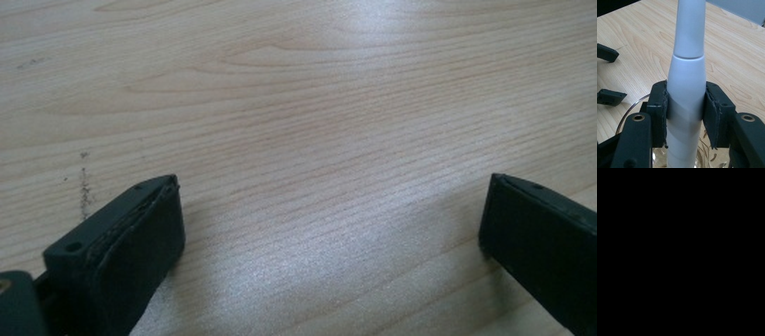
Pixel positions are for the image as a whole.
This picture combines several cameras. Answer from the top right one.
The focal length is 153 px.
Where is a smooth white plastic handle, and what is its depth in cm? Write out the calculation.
Position in the image: (687, 87)
Endpoints: (667, 84), (705, 84)
Apparent size = 705 − 667 = 38 px
Actual size ≈ 2.2 cm
Depth = focal length × actual size ÷ apparent size = 153 × 2.2 ÷ 38 = 8.9 cm
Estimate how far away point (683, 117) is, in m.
0.091
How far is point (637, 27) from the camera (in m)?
0.349
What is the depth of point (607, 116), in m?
0.218
